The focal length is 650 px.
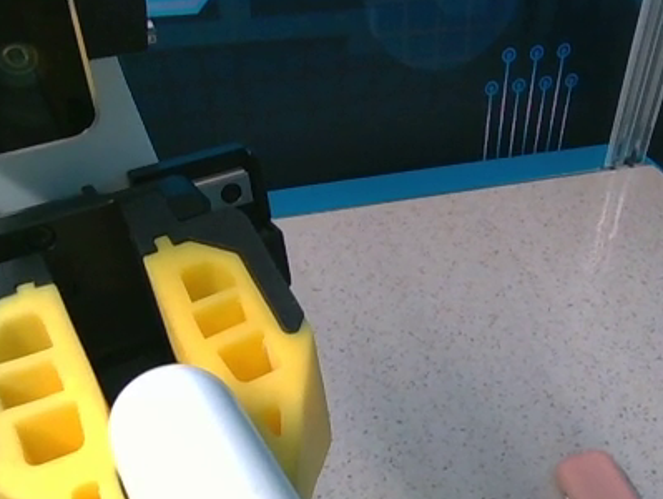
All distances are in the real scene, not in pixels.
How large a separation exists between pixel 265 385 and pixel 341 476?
0.356 meters

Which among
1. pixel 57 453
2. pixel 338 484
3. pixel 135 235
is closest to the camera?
pixel 57 453

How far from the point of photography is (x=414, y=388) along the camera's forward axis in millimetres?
522

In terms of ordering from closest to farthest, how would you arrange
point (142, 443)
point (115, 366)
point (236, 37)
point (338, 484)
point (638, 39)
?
point (142, 443), point (115, 366), point (338, 484), point (236, 37), point (638, 39)

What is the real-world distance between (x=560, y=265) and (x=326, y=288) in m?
0.240

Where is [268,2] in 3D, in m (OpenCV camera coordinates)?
(-0.061, -0.248, 0.687)

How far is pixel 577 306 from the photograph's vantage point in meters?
0.594

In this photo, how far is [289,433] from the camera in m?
0.123

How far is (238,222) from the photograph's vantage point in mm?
158

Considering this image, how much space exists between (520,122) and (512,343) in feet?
1.236

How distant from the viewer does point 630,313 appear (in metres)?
0.582

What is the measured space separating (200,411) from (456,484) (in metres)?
0.384

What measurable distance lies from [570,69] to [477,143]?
14.7 centimetres

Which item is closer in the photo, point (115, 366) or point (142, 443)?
point (142, 443)

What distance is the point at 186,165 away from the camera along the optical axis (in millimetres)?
183

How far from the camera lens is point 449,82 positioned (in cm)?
77.8

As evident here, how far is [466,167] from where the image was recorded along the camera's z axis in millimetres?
834

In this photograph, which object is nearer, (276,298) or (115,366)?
(276,298)

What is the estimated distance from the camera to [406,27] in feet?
2.396

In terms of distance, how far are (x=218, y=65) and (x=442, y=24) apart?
0.819 ft

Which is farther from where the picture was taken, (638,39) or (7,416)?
(638,39)

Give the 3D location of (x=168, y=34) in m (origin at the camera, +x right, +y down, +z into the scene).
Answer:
(-0.159, -0.212, 0.684)

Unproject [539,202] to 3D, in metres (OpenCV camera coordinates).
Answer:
(0.243, -0.056, 0.746)
